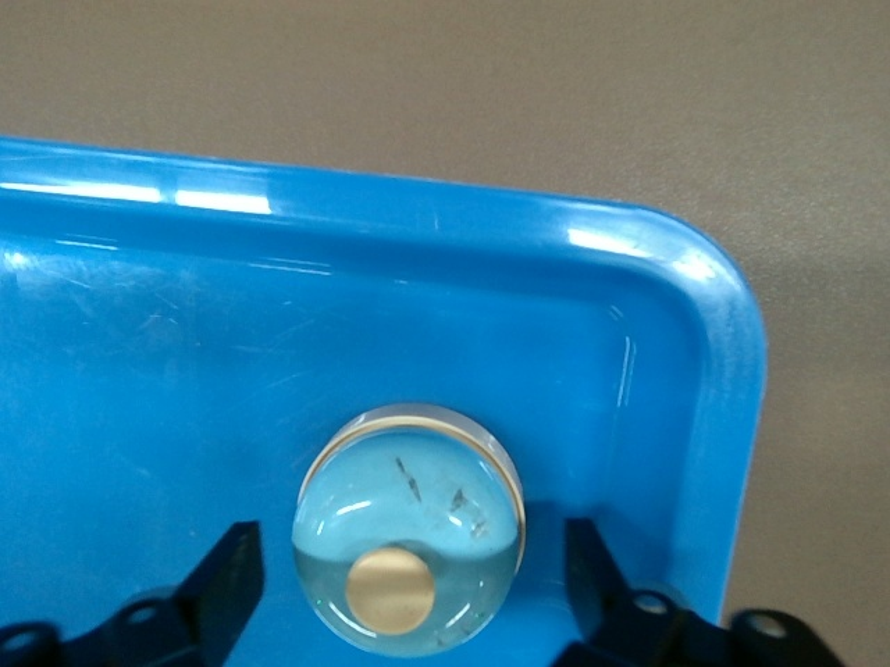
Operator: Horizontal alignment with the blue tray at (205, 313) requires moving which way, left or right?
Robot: left
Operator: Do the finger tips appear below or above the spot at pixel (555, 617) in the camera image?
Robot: above
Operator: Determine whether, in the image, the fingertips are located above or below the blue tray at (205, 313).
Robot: below
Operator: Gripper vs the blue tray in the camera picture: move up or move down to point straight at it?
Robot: up
